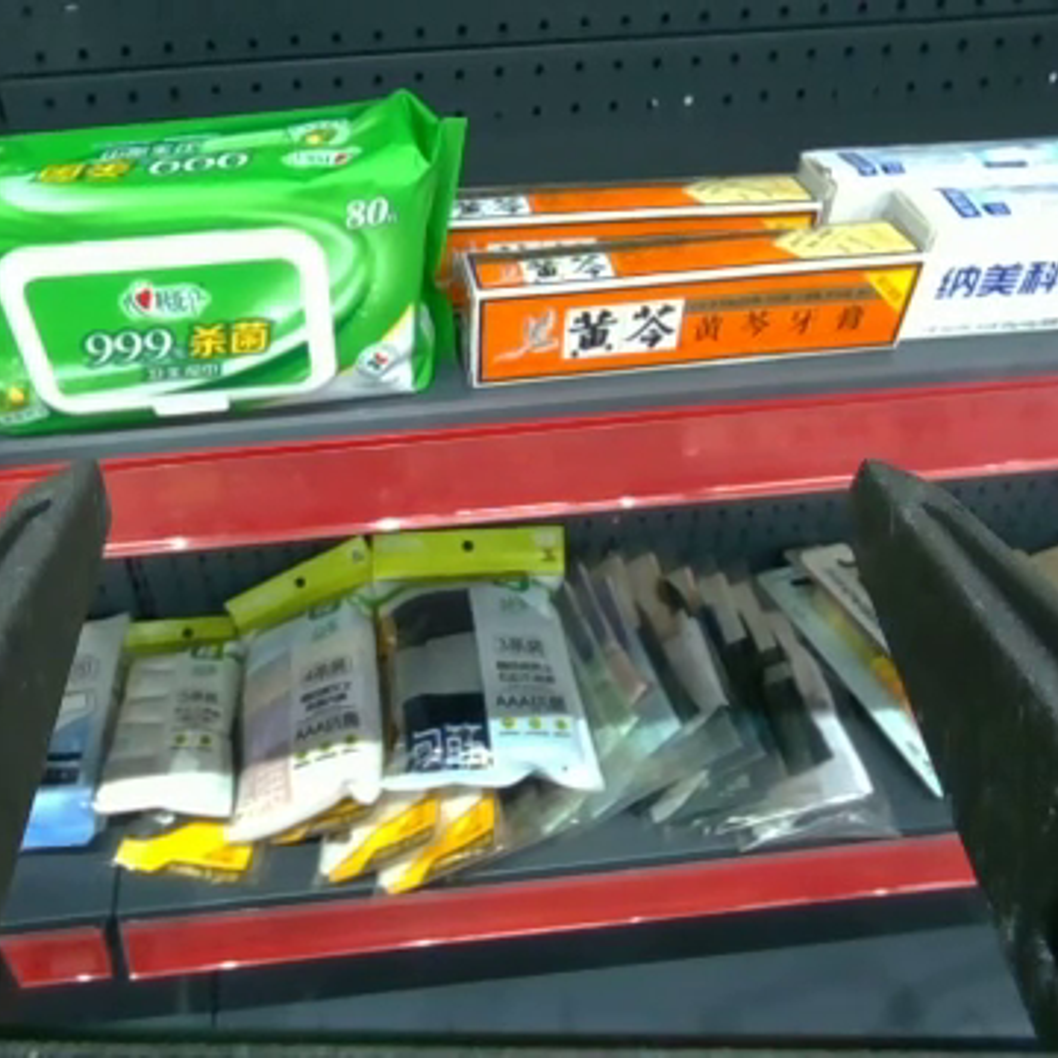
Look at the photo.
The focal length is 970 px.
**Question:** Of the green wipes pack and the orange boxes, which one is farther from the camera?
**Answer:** the orange boxes

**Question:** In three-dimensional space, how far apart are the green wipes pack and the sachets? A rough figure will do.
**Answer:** 503 millimeters

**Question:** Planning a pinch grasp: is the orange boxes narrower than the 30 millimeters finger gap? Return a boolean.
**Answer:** false

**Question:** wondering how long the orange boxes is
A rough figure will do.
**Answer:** 201 millimeters

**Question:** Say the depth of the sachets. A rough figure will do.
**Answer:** 787 millimeters

